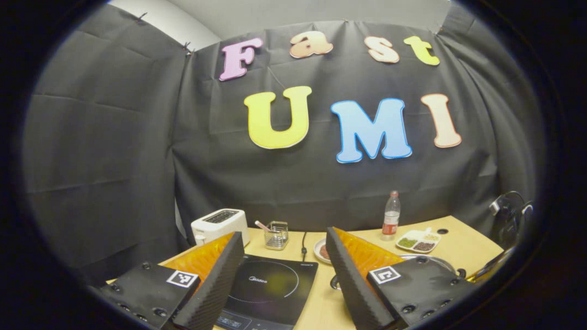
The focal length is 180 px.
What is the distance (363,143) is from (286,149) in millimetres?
359

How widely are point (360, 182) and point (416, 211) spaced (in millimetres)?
348

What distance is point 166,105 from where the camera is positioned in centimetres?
85.5

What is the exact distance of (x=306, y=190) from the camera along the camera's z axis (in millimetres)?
798

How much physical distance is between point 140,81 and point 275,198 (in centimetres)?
115.0

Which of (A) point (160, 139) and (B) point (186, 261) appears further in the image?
(A) point (160, 139)

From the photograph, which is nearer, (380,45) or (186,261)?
(186,261)

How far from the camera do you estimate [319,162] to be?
0.790m

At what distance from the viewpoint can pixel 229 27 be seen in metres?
1.789

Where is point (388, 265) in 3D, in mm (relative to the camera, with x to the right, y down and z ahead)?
(60, 70, 78)

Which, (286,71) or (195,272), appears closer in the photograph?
(195,272)

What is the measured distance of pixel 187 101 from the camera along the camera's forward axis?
93.1cm

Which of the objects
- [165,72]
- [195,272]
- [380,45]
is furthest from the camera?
[165,72]

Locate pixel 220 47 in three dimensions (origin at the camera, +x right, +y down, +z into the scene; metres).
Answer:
(-0.530, -0.995, 0.941)

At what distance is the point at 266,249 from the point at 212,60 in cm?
136.1

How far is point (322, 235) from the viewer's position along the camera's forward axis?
2.398 feet

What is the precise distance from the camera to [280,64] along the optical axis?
835mm

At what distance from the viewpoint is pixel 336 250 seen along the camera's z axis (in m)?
0.114

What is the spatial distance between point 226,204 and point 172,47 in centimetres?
144.8

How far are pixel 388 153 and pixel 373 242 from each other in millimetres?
443

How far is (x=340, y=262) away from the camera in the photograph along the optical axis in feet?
0.329

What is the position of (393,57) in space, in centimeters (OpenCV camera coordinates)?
(59.4, -67.6, 70.0)

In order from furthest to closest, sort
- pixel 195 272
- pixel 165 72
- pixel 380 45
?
1. pixel 165 72
2. pixel 380 45
3. pixel 195 272
